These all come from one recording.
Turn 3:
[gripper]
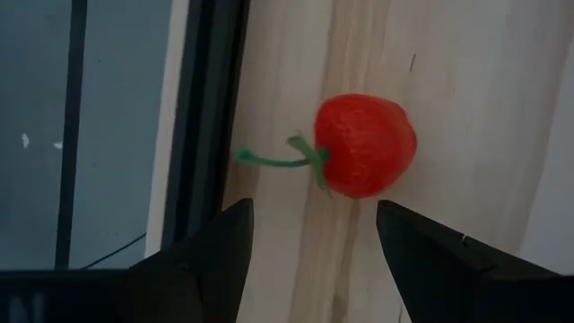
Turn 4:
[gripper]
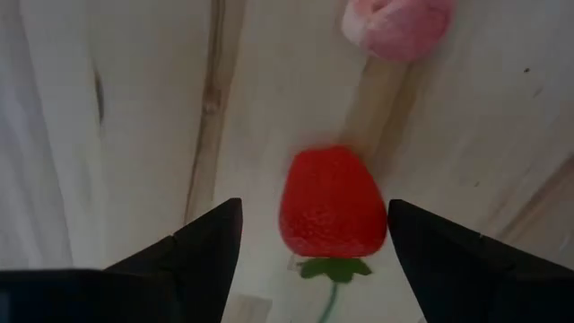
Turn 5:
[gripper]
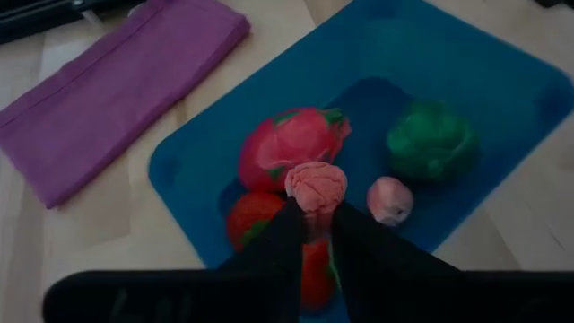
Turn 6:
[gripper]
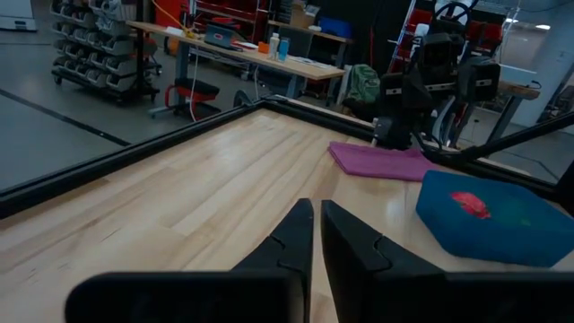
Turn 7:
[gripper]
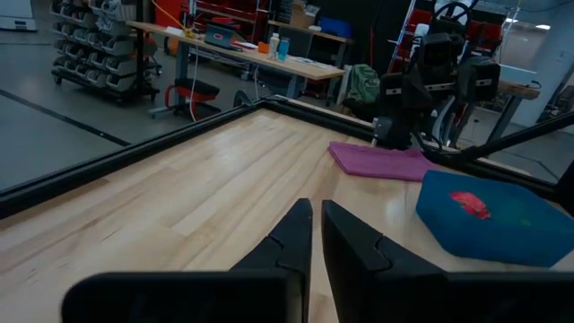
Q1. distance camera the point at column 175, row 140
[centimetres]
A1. 49.5

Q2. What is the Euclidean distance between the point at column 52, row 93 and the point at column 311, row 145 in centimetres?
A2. 327.9

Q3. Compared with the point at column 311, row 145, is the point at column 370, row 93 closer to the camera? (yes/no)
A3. no

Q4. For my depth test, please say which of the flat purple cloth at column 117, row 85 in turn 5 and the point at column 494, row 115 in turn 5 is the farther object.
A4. flat purple cloth at column 117, row 85 in turn 5

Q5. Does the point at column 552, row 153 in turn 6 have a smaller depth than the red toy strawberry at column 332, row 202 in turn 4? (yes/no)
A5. no

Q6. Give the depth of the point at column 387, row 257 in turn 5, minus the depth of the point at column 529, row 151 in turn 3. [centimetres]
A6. -5.4

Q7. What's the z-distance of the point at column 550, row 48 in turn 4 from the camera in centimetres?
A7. 9.6

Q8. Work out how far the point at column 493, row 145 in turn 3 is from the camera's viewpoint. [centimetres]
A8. 11.9

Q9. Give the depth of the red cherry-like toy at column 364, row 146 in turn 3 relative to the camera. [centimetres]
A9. 9.9

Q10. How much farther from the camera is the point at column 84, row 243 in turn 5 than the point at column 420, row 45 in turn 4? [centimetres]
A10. 12.8

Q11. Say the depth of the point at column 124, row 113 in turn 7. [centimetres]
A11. 277.1

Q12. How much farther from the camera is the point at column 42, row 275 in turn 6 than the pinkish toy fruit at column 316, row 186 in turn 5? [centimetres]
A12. 13.6

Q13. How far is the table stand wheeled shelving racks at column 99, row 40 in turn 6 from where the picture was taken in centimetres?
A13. 293.3

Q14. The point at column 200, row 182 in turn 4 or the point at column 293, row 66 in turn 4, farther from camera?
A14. point at column 200, row 182 in turn 4

